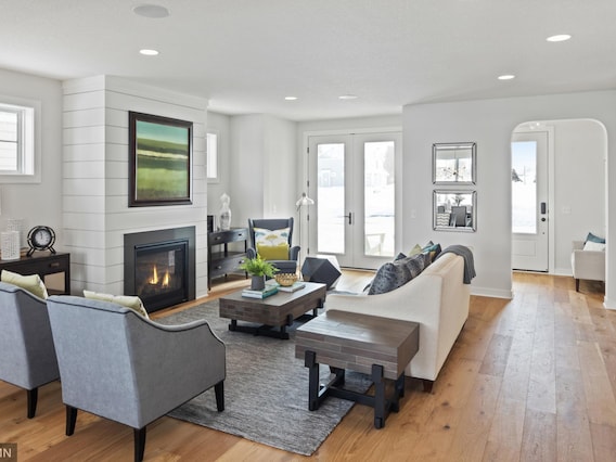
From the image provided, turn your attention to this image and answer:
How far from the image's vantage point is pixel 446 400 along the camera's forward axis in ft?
10.4

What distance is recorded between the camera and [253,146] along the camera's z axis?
756 cm

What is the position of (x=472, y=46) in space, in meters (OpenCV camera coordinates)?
(1.32, -1.49, 3.86)

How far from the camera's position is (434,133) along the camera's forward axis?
6456mm

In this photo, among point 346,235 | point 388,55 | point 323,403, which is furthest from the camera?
point 346,235

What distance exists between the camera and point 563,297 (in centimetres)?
623

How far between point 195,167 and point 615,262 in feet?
16.8

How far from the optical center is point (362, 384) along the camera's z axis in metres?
3.39

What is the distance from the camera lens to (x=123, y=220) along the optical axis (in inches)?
196

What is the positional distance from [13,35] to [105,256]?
216cm

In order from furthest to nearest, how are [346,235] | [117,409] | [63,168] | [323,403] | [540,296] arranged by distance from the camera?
[346,235], [540,296], [63,168], [323,403], [117,409]

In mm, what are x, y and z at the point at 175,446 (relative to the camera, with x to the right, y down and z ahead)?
(-719, 1165, 2548)

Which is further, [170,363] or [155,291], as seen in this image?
[155,291]

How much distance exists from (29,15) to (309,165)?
5.71 m

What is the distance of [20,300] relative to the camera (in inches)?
107

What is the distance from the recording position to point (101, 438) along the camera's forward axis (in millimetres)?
2619

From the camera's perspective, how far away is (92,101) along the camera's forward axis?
4780mm

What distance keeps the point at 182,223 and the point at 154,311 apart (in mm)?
1114

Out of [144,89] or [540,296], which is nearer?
[144,89]

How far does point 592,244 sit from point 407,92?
347cm

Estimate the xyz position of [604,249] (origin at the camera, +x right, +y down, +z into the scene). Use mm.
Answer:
(4003, 257, 6537)

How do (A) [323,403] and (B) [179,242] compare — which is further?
(B) [179,242]

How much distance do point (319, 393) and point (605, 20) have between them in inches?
126
